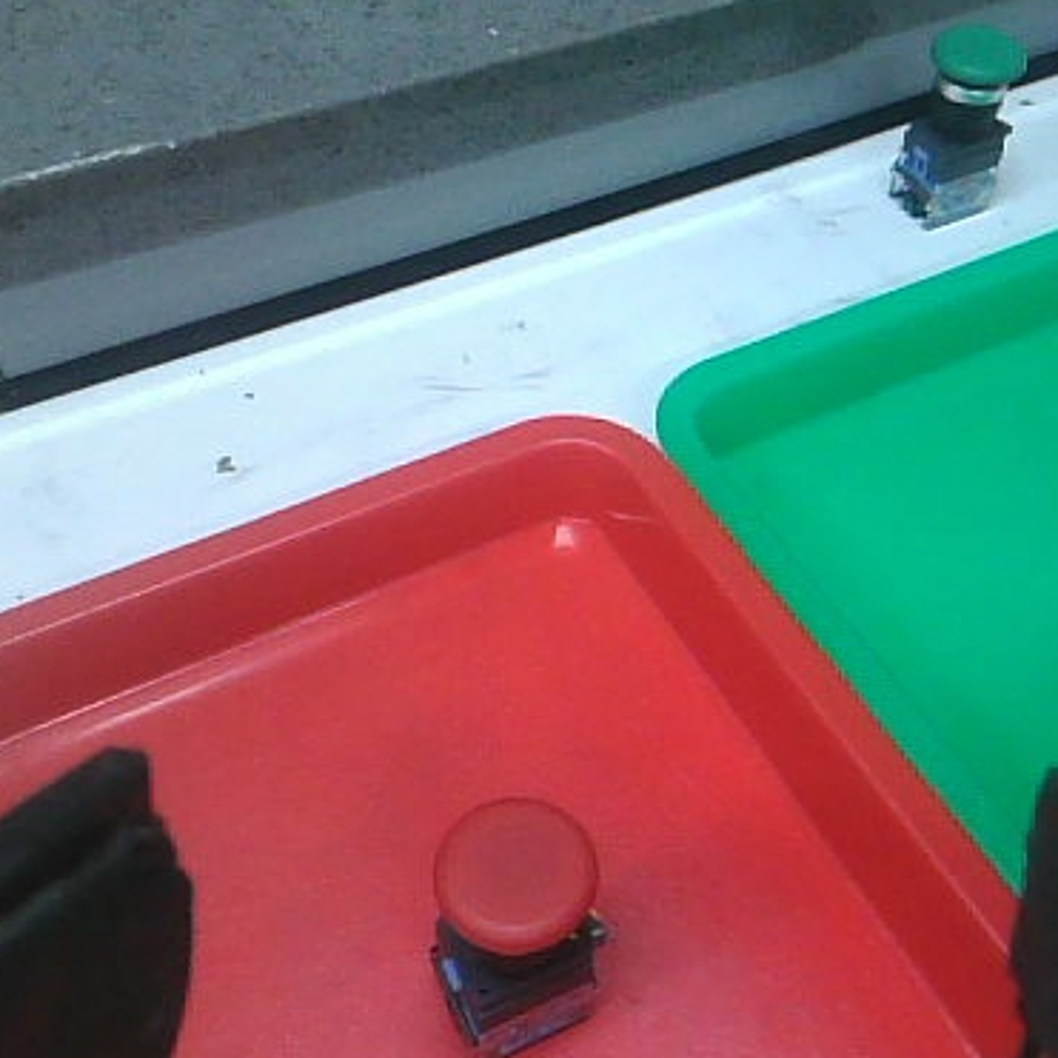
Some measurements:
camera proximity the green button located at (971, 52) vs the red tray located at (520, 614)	red tray
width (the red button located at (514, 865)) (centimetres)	3.7
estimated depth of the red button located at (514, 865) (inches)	12.6
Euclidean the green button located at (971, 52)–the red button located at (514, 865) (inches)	16.1
